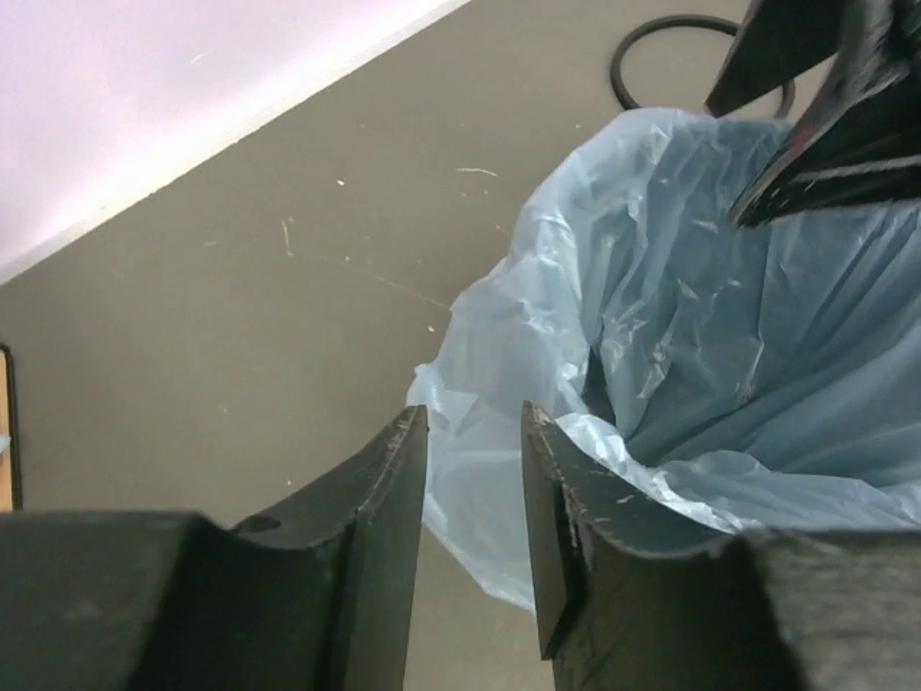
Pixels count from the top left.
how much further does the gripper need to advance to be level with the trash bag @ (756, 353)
145 millimetres along the approach axis.
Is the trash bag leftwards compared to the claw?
no
